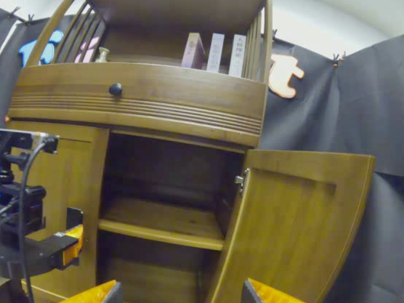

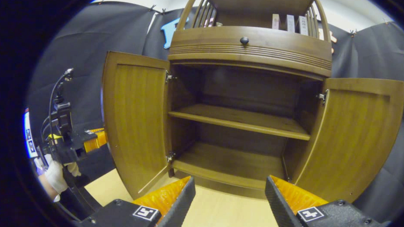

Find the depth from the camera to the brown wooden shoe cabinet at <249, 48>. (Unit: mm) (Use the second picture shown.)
241mm
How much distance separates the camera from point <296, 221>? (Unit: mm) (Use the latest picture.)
42mm
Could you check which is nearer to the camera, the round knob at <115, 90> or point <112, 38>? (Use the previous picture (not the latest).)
the round knob at <115, 90>
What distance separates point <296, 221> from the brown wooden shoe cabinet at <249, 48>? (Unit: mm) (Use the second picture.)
302mm
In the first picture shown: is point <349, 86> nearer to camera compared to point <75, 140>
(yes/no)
no
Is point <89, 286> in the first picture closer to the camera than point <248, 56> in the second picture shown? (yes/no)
no
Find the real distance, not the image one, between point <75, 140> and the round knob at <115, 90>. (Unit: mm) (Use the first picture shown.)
140mm
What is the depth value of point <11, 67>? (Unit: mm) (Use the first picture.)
747mm
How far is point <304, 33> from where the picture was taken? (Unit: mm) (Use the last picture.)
358mm
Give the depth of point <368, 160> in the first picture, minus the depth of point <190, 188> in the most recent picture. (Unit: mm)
29mm
